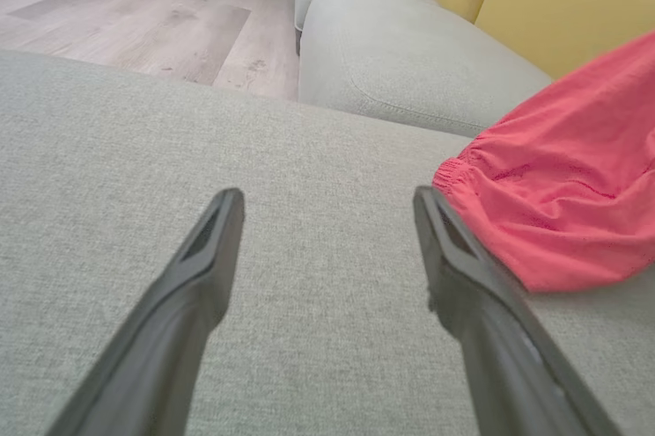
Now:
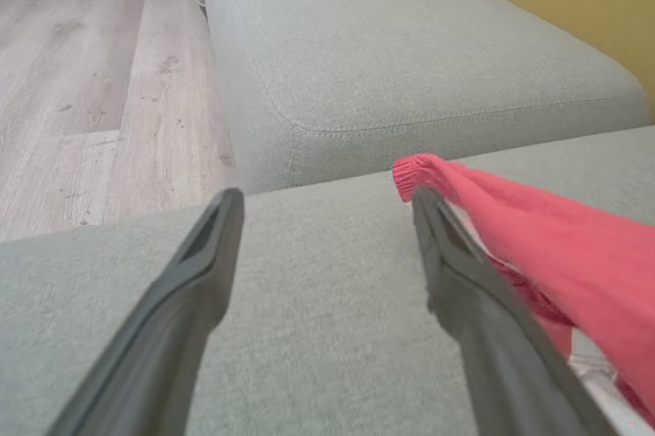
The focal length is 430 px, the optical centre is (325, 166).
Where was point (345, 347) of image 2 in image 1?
[382, 158]
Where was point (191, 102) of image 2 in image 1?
[267, 96]
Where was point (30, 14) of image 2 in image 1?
out of view
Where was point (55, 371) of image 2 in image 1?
[214, 114]
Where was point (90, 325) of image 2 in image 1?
[233, 107]
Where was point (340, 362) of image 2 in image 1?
[377, 160]
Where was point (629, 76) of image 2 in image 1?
hidden
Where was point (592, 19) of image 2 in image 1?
hidden
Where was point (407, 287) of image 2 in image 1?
[426, 153]
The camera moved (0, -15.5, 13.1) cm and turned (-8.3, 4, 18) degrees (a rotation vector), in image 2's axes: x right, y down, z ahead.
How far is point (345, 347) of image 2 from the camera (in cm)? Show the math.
Same point in image 1: (382, 158)
Lens distortion: small
Corrected for the turn = (382, 158) rotated by (8.3, -4, -18) degrees = (338, 84)
Shift in y = 84 - 347 = -263 px
Pixels from centre = 84 - 166 = -82 px
Depth = (focal length * move down - pixels from centre * move ahead) / shift = (430 * (-15.5) - (-82) * 13.1) / (-263) = (-6665 - (-1074.2)) / (-263) = -5590.8 / (-263) = 21.3 cm
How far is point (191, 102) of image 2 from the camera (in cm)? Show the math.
Same point in image 1: (267, 96)
Lens distortion: small
Corrected for the turn = (267, 96) rotated by (8.3, -4, -18) degrees = (204, 57)
Shift in y = 57 - 102 = -45 px
Pixels from centre = 57 - 166 = -109 px
Depth = (focal length * move down - pixels from centre * move ahead) / shift = (430 * (-15.5) - (-109) * 13.1) / (-45) = (-6665 - (-1427.9)) / (-45) = -5237.1 / (-45) = 116.4 cm
